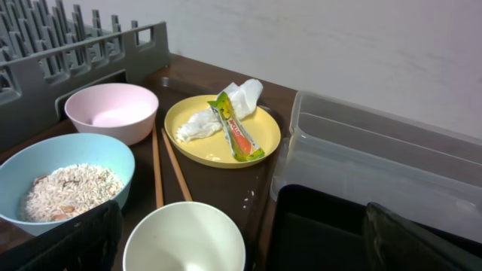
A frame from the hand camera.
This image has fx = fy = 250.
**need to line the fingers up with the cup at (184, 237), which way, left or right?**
For the cup at (184, 237), it's left.

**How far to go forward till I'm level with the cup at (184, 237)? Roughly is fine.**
85 mm ahead.

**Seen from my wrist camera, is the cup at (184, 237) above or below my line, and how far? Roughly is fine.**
100 mm down in the wrist view.

